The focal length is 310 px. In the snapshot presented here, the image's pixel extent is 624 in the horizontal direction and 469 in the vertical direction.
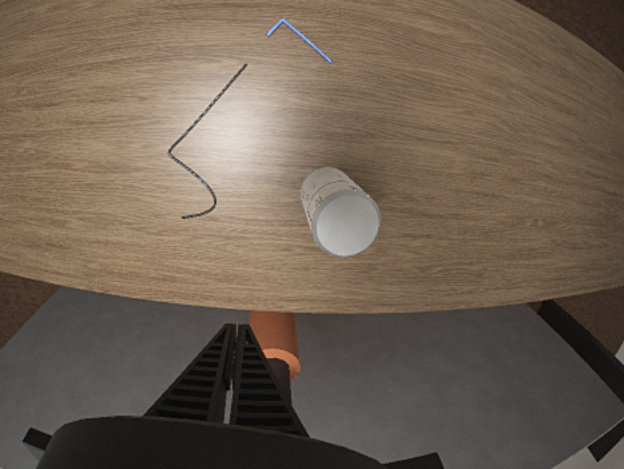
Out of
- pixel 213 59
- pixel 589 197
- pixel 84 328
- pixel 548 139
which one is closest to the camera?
pixel 213 59

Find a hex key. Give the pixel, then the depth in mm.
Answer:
(301, 35), 311 mm

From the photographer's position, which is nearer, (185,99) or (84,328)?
(185,99)

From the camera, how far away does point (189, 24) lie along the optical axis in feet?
0.954

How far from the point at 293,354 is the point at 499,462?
1.839ft

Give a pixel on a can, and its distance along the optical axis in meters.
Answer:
[340, 213], 0.275 meters

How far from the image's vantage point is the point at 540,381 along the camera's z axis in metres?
0.712

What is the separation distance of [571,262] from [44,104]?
0.988 metres

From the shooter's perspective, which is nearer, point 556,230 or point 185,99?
point 185,99

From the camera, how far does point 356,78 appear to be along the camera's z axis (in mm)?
342

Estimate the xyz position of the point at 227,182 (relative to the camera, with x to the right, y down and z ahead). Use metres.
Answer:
(-0.104, -0.064, 0.372)

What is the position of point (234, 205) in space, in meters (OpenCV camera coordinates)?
(-0.098, -0.037, 0.384)

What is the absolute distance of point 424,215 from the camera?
1.387ft

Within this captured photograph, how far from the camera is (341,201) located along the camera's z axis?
271 mm

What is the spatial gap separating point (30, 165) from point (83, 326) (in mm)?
607

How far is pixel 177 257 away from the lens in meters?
0.402

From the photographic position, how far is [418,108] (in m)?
0.365

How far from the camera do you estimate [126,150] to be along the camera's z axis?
33.8 centimetres

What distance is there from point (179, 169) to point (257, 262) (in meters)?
0.161
